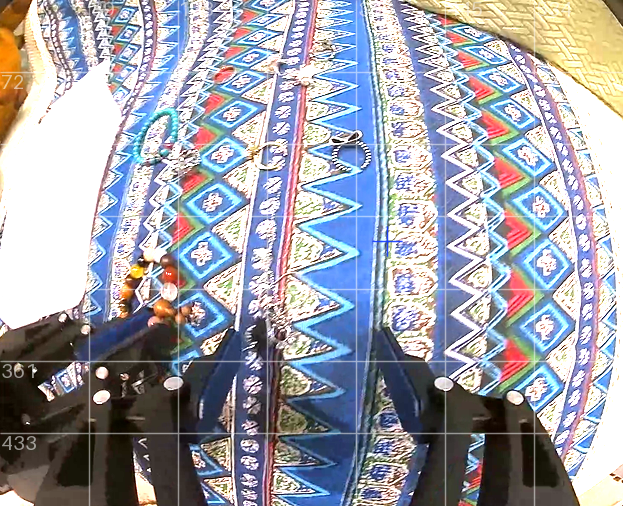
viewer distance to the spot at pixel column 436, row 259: 0.125 m
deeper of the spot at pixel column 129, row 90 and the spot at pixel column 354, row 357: the spot at pixel column 129, row 90
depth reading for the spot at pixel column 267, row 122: 0.165 m
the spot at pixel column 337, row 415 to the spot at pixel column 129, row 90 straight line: 0.406 m
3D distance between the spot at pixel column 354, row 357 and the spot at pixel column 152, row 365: 0.129 m
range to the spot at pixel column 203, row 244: 0.156 m
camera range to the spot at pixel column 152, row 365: 0.138 m
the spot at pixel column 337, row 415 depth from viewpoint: 0.119 m
